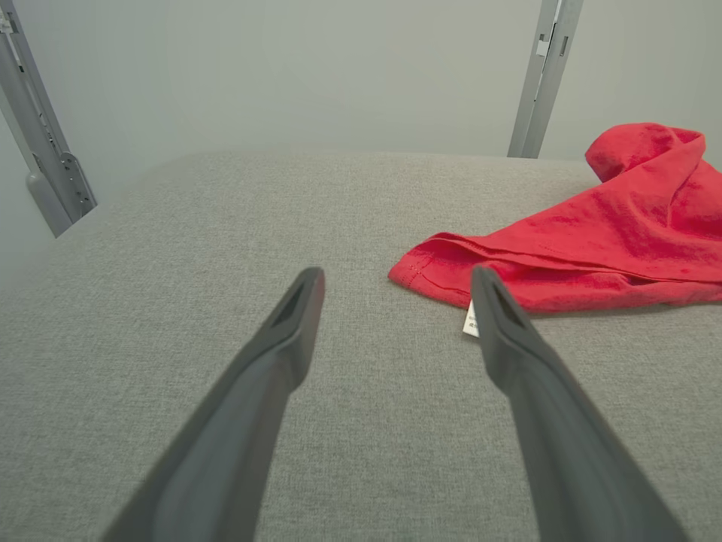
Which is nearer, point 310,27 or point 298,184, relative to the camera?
point 298,184

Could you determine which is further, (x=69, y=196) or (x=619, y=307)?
(x=69, y=196)

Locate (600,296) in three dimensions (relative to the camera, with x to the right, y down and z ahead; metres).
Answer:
(0.160, 0.018, 0.234)

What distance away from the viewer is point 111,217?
364 mm

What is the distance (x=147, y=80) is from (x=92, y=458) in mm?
767

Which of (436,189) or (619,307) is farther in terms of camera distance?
(436,189)

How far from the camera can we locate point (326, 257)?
0.29 meters

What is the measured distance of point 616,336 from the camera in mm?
231

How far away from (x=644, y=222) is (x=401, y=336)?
0.21m

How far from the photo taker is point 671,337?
9.02 inches

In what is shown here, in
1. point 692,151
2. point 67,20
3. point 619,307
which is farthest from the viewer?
point 67,20

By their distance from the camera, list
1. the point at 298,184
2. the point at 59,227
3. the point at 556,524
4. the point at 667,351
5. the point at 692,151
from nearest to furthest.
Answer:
the point at 556,524
the point at 667,351
the point at 692,151
the point at 298,184
the point at 59,227

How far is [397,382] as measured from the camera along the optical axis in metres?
0.21

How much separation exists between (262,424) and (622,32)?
0.92 metres

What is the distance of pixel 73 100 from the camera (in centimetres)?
74.3

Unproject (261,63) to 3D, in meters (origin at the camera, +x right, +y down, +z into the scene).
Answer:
(-0.192, -0.400, 0.699)

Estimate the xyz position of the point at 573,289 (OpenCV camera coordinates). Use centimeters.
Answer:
(14.5, 1.3, 24.0)

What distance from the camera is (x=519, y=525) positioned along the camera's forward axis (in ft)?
0.55

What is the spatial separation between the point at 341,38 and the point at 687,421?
741mm

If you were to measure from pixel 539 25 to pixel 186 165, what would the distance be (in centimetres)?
67.1

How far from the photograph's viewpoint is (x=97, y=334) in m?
0.24

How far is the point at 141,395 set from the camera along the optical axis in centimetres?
20.8

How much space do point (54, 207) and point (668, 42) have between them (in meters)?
1.26
